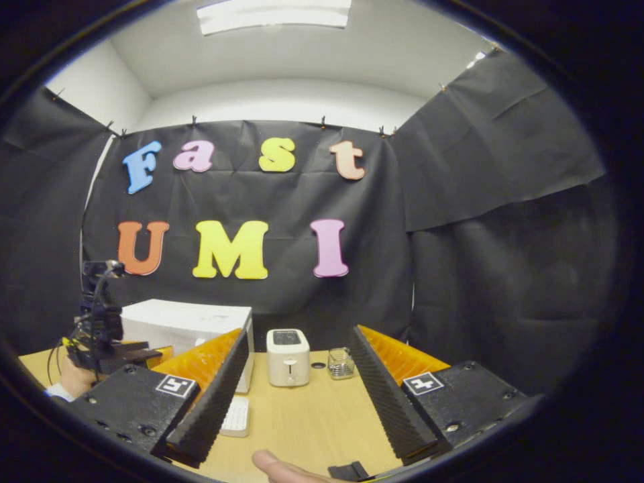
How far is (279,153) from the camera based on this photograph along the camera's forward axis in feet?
3.546

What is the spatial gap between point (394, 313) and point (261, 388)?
773mm

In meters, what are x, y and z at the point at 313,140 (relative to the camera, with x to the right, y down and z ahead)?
(-0.030, -0.684, 1.154)

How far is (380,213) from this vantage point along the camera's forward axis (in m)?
1.121

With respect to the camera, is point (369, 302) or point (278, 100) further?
point (278, 100)

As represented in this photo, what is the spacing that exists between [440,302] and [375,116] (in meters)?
1.691

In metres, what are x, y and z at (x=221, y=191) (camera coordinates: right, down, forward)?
(-0.498, -0.290, 0.964)

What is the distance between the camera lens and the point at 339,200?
3.619 feet

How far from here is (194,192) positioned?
933 mm

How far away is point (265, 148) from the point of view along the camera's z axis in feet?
3.507

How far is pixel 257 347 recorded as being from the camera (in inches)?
33.54

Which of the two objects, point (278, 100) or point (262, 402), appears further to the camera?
point (278, 100)

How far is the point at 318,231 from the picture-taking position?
3.400ft

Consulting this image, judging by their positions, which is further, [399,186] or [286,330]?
[399,186]

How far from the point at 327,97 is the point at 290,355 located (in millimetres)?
2065

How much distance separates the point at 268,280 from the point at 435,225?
83.7cm

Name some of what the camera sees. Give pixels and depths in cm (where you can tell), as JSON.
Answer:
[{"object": "white toaster", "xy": [288, 356], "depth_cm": 53.8}, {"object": "table", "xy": [301, 422]}, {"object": "microwave", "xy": [187, 321], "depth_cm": 50.5}, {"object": "glass jar", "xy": [339, 362]}, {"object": "white ribbed tray", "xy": [236, 416]}]

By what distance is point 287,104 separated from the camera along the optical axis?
1375 millimetres
